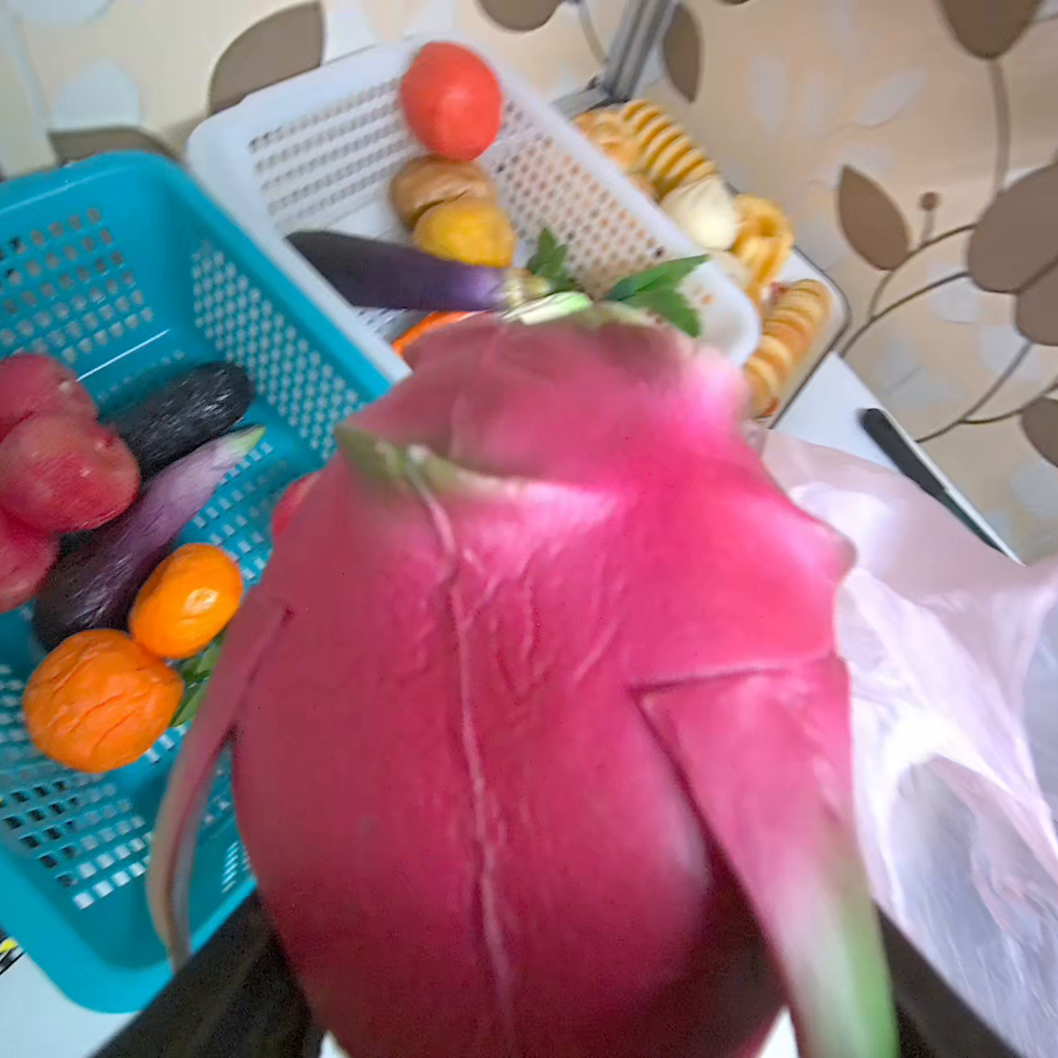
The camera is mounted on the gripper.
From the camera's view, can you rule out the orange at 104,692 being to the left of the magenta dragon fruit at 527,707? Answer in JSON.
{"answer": "no"}
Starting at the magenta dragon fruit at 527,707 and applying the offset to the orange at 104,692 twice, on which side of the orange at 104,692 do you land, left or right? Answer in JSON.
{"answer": "left"}
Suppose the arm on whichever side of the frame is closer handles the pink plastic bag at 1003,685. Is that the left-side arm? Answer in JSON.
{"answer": "no"}
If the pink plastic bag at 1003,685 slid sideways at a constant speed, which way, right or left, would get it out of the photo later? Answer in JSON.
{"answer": "left"}
